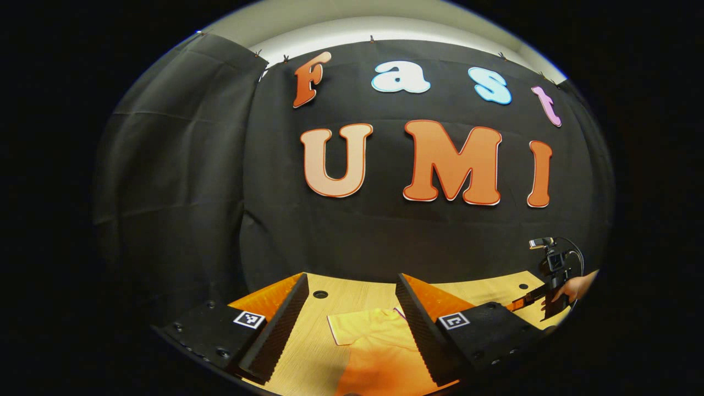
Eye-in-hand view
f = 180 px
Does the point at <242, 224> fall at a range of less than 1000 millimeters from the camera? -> Yes.
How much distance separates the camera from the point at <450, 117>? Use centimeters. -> From where the picture was taken, the point at <450, 117> is about 52.4 centimeters away.
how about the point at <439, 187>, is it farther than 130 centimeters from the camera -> No.
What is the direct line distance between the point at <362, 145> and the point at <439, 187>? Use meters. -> A string stretched from the point at <362, 145> to the point at <439, 187> would measure 0.337 meters.
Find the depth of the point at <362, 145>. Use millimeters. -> The point at <362, 145> is at a depth of 635 millimeters.
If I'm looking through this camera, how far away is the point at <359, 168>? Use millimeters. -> In this image, the depth of the point at <359, 168> is roughly 650 millimeters.
